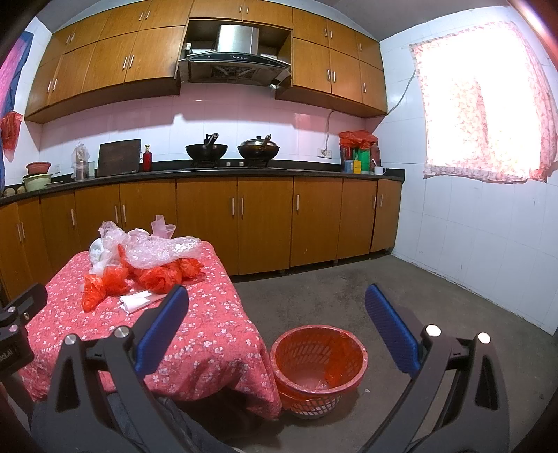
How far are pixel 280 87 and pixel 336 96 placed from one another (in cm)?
51.0

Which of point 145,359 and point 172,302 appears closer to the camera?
point 145,359

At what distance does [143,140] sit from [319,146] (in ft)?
5.545

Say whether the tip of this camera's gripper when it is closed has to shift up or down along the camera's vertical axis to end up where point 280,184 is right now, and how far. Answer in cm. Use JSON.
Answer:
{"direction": "up", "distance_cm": 31.9}

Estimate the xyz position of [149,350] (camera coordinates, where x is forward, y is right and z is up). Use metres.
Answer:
(0.067, -0.054, -0.052)

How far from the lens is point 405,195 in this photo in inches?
70.76

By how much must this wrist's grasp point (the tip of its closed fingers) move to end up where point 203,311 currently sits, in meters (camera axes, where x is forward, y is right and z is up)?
(0.236, -0.141, -0.123)

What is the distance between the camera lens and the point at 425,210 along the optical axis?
5.210 ft

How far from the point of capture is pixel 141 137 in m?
1.450

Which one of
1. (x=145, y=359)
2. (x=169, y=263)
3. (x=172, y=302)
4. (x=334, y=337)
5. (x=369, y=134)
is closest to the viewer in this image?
(x=145, y=359)

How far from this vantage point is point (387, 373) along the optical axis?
2.168 ft

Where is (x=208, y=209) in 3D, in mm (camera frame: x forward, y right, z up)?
(1275, -432, 112)

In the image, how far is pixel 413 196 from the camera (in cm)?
170.9

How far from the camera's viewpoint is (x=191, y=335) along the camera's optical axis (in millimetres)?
297

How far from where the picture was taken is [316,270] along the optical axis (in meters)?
1.687

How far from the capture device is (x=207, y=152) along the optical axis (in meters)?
1.352

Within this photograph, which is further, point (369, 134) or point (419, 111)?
point (369, 134)

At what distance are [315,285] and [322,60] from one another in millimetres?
1919

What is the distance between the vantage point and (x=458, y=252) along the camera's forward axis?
4.143ft

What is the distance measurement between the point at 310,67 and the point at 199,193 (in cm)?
141.6

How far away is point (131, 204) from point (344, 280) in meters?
1.558

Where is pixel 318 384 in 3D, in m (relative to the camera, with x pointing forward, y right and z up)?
(0.606, 0.148, -0.563)

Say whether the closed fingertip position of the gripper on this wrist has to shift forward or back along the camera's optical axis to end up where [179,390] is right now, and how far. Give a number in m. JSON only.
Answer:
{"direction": "forward", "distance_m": 0.105}

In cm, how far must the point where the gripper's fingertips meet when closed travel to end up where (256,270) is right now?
140.0

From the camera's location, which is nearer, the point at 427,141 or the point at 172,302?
the point at 172,302

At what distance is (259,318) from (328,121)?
198.0 cm

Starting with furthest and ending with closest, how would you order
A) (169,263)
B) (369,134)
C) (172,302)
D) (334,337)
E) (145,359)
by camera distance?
(369,134)
(334,337)
(169,263)
(172,302)
(145,359)
